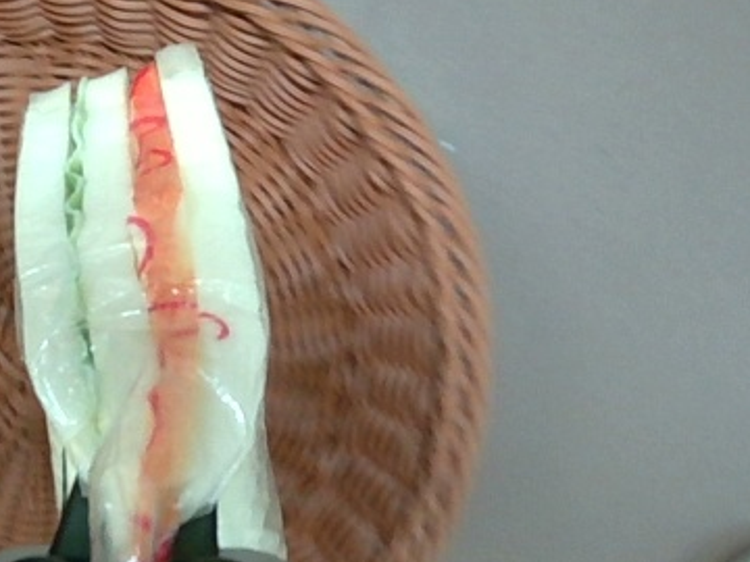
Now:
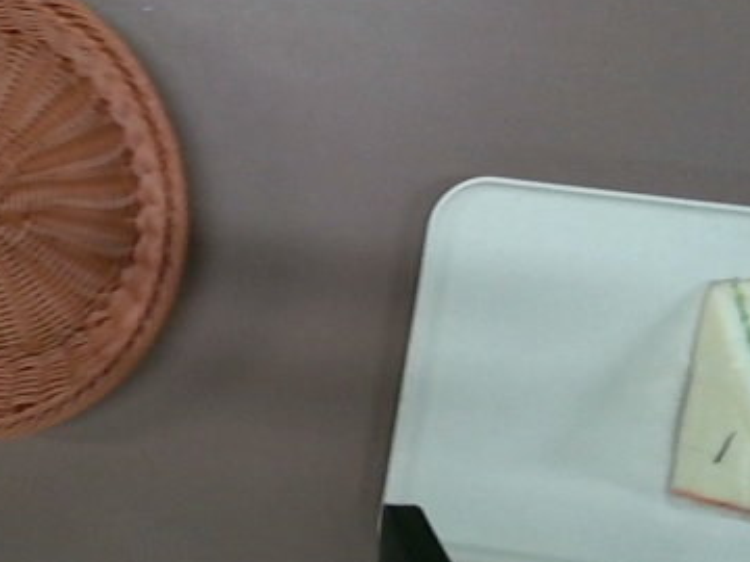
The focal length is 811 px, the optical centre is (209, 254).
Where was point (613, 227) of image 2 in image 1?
out of view
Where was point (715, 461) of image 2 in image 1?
out of view
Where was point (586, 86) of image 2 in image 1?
out of view
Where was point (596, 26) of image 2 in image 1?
out of view
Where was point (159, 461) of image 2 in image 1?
out of view
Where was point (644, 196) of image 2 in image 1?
out of view
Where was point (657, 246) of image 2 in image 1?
out of view
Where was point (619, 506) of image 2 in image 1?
out of view
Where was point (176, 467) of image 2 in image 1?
out of view
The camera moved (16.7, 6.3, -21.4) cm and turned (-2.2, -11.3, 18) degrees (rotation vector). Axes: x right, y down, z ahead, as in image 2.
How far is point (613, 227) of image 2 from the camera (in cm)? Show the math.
In image 1: out of view, so can't triangulate
Depth ≈ 48.8 cm
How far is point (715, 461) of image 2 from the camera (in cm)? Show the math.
In image 1: out of view, so can't triangulate
Depth ≈ 50.9 cm
